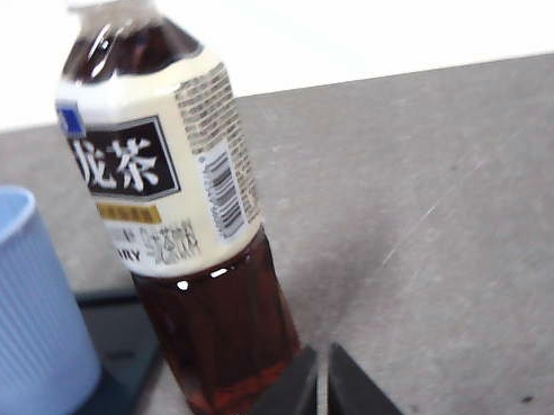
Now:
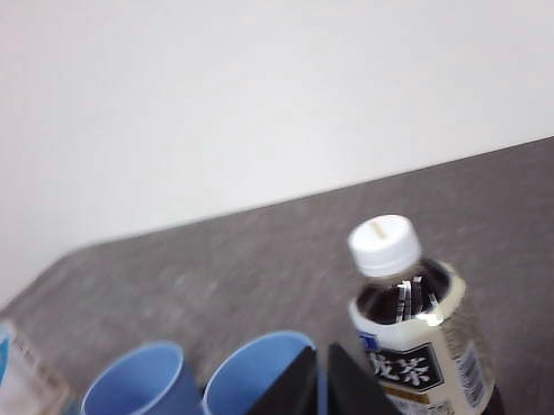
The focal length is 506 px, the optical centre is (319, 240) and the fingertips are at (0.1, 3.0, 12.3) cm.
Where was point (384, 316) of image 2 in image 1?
[92, 73]
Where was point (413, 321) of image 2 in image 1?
[134, 80]
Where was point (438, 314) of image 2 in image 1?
[172, 76]
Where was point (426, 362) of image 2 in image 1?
[152, 151]
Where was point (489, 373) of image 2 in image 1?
[252, 204]
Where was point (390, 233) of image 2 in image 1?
out of view
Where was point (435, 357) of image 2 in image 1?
[165, 142]
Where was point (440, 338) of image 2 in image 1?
[173, 112]
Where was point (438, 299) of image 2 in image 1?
[175, 60]
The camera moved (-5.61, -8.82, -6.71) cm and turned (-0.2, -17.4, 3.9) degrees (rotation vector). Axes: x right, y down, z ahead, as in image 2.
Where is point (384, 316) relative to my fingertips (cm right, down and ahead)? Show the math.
In image 1: (92, 73)
Lens distortion: small
Corrected for the turn = (92, 73) rotated by (0.2, 17.4, -3.9) degrees = (249, 95)
Disparity in y = 95 - 316 = -221 px
Pixels from centre = 95 - 240 = -145 px
Depth = (focal length * move down - pixels from centre * move ahead) / disparity = (506 * (-8.82) - (-145) * (-6.71)) / (-221) = (-4462.92 - 972.95) / (-221) = -5435.87 / (-221) = 24.6 cm
Right of the camera = (x - centre x) * depth / focal length = (384 - 319) * 24.6 / 506 = 3.2 cm
Down from the camera = (y - centre y) * depth / focal length = (316 - 240) * 24.6 / 506 = 3.7 cm
Offset = (right, down, depth) - fingertips = (3.2, 3.7, 24.6) - (0.1, 3.0, 12.3) = (3.1, 0.7, 12.3) cm
Between the fingers? no
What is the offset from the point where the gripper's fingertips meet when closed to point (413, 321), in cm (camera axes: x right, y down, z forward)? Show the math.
In image 1: (134, 80)
Lens distortion: small
Corrected for the turn = (134, 80) rotated by (0.2, 17.4, -3.9) degrees = (285, 95)
Disparity in y = 95 - 321 = -226 px
Pixels from centre = 95 - 240 = -145 px
Depth = (focal length * move down - pixels from centre * move ahead) / disparity = (506 * (-8.82) - (-145) * (-6.71)) / (-226) = (-4462.92 - 972.95) / (-226) = -5435.87 / (-226) = 24.1 cm
Right of the camera = (x - centre x) * depth / focal length = (413 - 319) * 24.1 / 506 = 4.5 cm
Down from the camera = (y - centre y) * depth / focal length = (321 - 240) * 24.1 / 506 = 3.9 cm
Offset = (right, down, depth) - fingertips = (4.5, 3.9, 24.1) - (0.1, 3.0, 12.3) = (4.4, 0.9, 11.8) cm
Between the fingers? no
